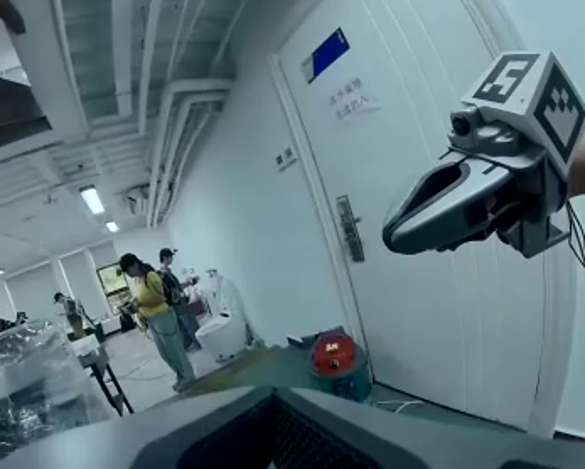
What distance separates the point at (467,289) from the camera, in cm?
Approximately 88.0 centimeters.

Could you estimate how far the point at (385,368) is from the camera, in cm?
Somewhere near 134.5 centimeters.

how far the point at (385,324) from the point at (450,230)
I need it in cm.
Roughly 126.3 centimeters in a straight line.

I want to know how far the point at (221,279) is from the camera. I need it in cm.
It's roughly 339.5 centimeters from the lens.

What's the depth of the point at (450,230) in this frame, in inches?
Somewhere near 6.7 inches.

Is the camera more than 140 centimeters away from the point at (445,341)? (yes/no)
No.

